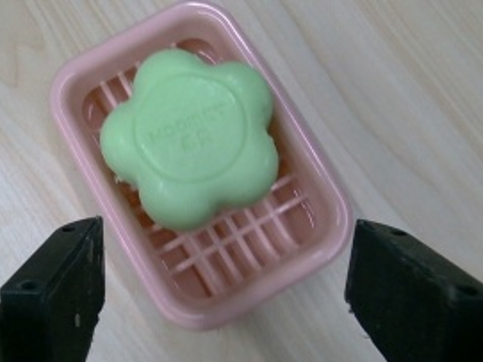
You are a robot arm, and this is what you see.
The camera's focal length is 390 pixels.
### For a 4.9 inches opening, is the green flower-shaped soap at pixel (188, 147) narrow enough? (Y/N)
Y

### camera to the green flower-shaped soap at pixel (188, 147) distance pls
~5.2 inches

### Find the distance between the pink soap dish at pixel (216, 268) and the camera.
~6.4 inches

